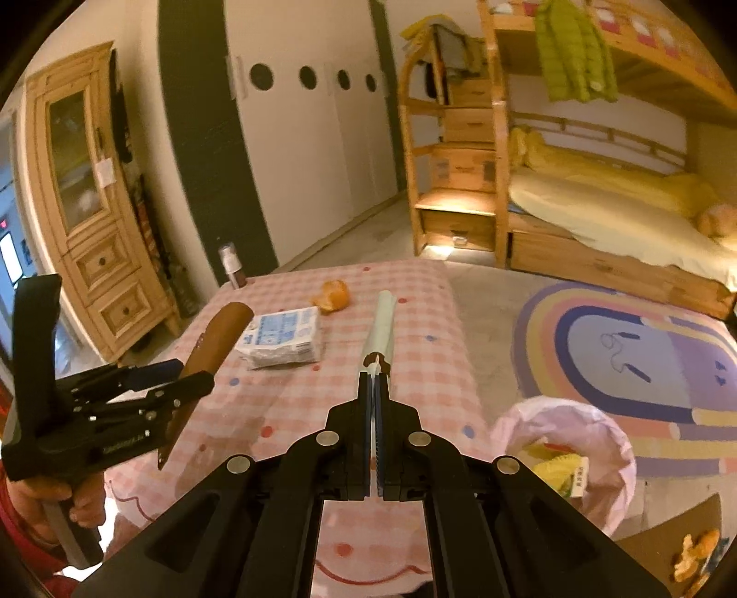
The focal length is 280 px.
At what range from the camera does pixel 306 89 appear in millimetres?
1253

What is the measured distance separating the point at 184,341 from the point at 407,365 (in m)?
0.380

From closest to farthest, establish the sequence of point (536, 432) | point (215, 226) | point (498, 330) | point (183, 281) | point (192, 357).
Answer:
1. point (192, 357)
2. point (536, 432)
3. point (498, 330)
4. point (215, 226)
5. point (183, 281)

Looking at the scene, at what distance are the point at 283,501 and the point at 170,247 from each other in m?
1.611

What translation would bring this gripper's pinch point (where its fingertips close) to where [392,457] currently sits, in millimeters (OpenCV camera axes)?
(5, 5, -55)

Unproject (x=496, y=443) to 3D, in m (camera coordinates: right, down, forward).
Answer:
(0.177, 0.187, 0.348)

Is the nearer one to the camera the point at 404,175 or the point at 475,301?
the point at 475,301

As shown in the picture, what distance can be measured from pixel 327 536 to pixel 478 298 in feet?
3.545

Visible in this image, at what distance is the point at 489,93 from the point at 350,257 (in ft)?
5.466

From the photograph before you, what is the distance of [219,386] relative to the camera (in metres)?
0.321

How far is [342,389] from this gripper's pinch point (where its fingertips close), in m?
0.178

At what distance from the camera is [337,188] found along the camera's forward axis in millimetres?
1755

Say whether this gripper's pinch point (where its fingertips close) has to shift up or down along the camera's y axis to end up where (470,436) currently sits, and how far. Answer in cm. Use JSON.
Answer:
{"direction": "down", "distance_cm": 8.2}

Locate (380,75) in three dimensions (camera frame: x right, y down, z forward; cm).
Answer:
(6.7, -201.8, 177.9)

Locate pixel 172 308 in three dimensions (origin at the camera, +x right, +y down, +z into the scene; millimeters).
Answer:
(-967, -21, 1131)

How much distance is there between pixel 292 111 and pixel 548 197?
1.379 meters

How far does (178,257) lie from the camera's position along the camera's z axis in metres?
1.223

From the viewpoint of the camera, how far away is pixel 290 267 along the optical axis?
1560mm

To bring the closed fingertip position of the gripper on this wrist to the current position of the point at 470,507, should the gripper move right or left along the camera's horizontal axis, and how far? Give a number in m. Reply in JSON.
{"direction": "right", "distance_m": 0.021}

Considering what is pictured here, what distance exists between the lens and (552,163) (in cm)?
152.9

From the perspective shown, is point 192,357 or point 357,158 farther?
point 357,158

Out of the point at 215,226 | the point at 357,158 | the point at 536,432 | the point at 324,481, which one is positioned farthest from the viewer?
the point at 357,158

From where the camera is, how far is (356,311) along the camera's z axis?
413mm

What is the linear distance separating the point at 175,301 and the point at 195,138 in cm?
83.6

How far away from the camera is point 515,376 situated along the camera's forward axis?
769mm

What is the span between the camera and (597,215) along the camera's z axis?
2.896ft

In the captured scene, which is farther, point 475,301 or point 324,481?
point 475,301
